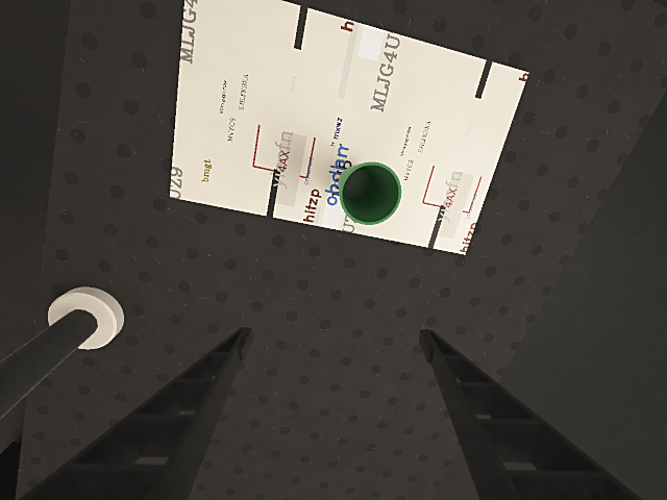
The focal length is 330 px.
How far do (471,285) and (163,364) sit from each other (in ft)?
1.650

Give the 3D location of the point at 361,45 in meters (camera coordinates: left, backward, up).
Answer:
(-0.034, -0.400, 0.252)

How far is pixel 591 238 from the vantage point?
132.0 cm

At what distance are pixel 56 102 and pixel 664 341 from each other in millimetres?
2609

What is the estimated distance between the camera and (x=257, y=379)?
53.6 cm

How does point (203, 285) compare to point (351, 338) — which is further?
point (351, 338)

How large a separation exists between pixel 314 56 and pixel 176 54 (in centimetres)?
16.4

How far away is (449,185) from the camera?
1.519 feet

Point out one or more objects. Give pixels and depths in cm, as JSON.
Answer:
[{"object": "cup", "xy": [369, 193], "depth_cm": 44.1}]

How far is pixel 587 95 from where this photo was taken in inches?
17.48

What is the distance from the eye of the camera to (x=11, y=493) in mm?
1214

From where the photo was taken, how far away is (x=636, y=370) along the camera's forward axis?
5.096ft

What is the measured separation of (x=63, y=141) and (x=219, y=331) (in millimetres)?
323

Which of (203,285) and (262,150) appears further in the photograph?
(203,285)

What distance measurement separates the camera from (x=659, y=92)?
451mm

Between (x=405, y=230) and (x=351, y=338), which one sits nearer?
(x=405, y=230)

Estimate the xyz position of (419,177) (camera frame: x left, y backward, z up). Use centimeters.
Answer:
(-12.0, -45.6, 10.1)

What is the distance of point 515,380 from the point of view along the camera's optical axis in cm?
150.9
